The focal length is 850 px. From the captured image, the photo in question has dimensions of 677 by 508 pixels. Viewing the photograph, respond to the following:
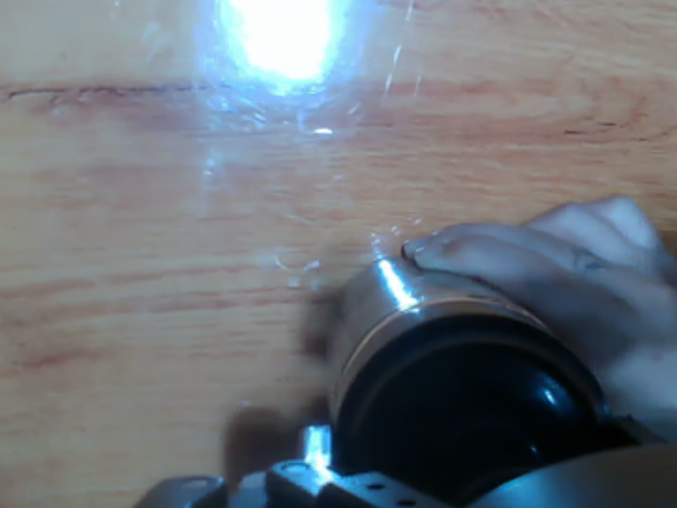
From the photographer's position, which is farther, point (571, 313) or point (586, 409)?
point (571, 313)

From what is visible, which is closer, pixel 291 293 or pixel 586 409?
pixel 586 409

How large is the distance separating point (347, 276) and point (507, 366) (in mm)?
122

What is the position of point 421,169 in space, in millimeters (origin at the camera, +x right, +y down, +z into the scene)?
(29, -30, 298)

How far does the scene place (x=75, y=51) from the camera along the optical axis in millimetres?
288

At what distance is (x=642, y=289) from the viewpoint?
27.7 cm

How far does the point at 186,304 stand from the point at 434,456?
0.463ft

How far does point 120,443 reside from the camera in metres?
0.306

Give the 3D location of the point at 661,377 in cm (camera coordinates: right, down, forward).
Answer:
(10.3, 4.0, 27.5)

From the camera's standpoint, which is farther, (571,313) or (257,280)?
(257,280)

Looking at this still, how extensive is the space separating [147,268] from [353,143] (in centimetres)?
8.5

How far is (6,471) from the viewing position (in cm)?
30.6

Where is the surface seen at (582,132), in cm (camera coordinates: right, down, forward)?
(8.5, -4.3, 29.9)

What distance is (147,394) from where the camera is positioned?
0.305 m

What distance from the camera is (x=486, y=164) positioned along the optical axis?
11.78 inches

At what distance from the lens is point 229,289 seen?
0.988 ft

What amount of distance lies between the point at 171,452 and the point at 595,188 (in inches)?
7.04

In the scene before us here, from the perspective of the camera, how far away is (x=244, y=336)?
11.95 inches

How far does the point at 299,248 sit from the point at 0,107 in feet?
0.372

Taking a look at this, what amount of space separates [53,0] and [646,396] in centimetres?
23.6

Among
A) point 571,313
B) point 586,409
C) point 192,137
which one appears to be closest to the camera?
point 586,409

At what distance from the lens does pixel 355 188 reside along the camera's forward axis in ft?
0.979

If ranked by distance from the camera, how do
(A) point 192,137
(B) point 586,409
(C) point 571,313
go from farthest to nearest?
(A) point 192,137, (C) point 571,313, (B) point 586,409
